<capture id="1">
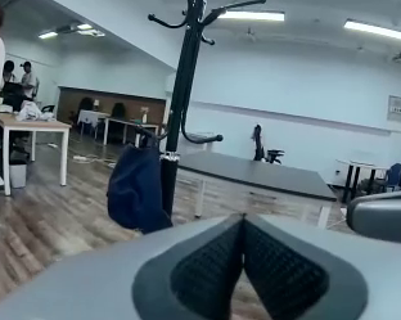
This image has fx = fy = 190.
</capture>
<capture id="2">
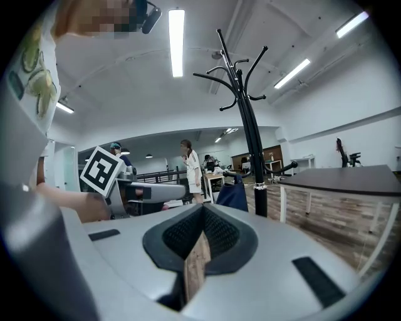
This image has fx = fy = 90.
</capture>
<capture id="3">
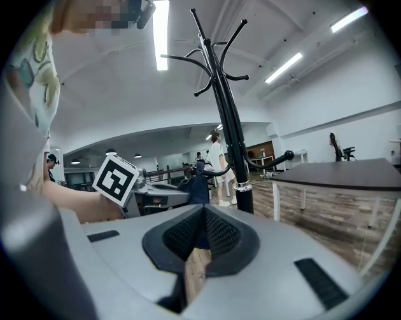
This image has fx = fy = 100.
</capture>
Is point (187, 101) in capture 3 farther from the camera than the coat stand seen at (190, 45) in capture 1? yes
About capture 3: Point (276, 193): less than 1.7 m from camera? yes
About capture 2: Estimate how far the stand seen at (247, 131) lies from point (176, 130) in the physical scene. 2.36 m
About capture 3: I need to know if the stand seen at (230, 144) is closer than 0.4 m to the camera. yes
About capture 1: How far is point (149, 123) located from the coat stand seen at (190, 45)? 4.36 m
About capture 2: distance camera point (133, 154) 3.93 m
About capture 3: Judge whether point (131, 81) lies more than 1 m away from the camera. yes
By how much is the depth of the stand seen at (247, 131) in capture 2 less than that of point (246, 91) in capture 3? 2.37 m
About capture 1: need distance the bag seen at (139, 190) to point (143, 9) 3.48 m
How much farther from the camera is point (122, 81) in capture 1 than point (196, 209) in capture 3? 4.55 m
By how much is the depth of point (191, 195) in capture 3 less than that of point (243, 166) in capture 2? 4.93 m
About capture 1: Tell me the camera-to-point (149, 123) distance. 4.62 m
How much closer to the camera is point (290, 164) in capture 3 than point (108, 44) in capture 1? 2.03 m
